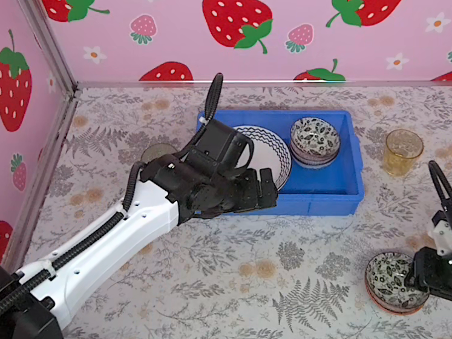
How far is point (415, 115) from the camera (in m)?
1.18
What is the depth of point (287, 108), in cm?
119.5
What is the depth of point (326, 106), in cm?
119.6
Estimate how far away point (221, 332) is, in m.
0.83
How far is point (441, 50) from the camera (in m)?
1.20
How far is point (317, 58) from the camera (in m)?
1.22
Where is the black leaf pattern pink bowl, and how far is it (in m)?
(315, 142), 1.053 m
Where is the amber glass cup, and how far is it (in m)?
(403, 141), 1.001 m
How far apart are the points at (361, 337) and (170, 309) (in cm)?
36.6
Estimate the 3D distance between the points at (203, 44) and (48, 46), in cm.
39.7
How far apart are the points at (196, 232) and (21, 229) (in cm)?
41.4
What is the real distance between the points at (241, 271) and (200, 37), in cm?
59.9
